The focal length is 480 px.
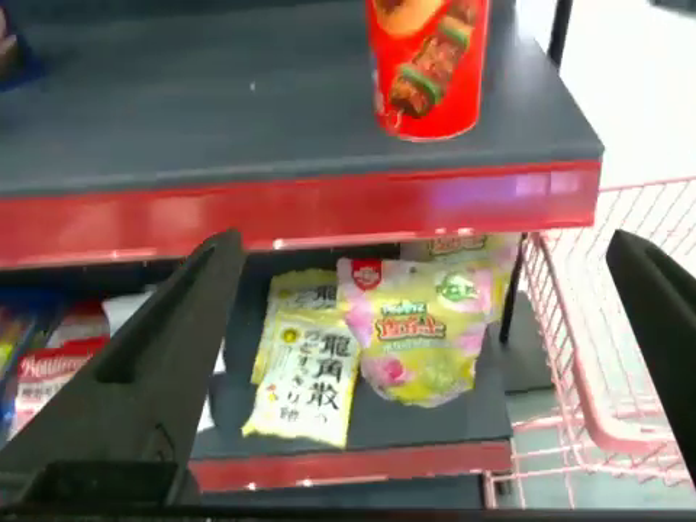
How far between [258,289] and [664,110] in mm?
1959

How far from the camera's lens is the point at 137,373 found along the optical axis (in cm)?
8.6

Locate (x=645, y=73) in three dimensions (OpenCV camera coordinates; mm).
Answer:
(1371, -865, 2045)

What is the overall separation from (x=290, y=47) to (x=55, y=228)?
0.783ft

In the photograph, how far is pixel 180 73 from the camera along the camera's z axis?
39.1 centimetres

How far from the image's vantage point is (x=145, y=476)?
66 millimetres

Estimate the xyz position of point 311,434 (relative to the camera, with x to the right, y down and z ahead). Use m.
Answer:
(-0.044, 0.218, 0.598)

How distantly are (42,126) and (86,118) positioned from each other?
28 mm

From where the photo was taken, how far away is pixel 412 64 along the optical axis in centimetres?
24.8

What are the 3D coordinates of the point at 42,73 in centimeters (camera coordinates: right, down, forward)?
(-24.9, -15.4, 40.7)

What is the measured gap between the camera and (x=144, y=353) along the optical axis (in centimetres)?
8.9

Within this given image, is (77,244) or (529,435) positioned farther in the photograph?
(529,435)

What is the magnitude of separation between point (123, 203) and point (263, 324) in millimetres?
476

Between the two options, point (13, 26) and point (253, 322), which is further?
point (253, 322)

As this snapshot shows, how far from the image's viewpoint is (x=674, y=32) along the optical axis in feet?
7.274

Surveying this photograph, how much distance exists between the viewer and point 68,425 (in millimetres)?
73

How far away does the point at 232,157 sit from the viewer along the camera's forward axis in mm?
286

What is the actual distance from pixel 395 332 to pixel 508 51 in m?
0.321

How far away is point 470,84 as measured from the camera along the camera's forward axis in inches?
10.32

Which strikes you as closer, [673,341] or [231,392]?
[673,341]

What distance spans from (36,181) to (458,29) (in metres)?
0.252

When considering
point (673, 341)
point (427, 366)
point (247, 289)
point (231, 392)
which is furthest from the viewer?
point (247, 289)

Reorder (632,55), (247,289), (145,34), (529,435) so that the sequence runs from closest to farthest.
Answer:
(145,34) < (247,289) < (529,435) < (632,55)
